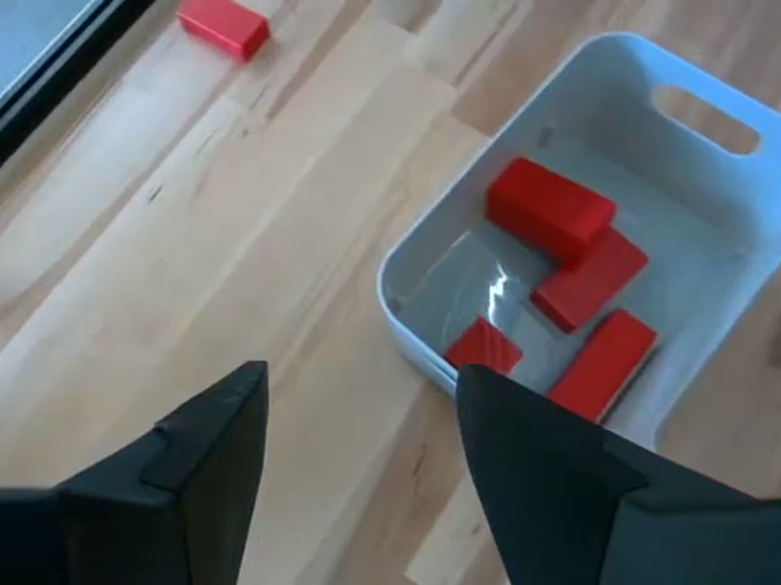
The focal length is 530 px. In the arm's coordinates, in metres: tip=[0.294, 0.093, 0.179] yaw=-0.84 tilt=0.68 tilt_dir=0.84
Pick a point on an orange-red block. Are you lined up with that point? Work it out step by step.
Orange-red block: pixel (604, 364)
Where the gripper would land if it went straight down: (373, 445)
Offset right in the image: about 0.122 m
Offset up in the image: about 0.039 m
Image right, in the arm's axes = (cos(yaw), sin(yaw)) = (cos(-0.84), sin(-0.84)) = (0.667, -0.745)
Image up, in the arm's axes = (-sin(yaw), cos(yaw)) = (0.745, 0.667)
Move = offset right * image right + offset up * image up = 0.122 * (0.667, -0.745) + 0.039 * (0.745, 0.667) = (0.110, -0.065) m
New position = tip + move = (0.294, 0.093) + (0.110, -0.065) = (0.404, 0.028) m
Length of the move = sqrt(0.110^2 + (-0.065)^2) = 0.128 m
Lined up (within 0.02 m)? 0.128 >= 0.02, so no
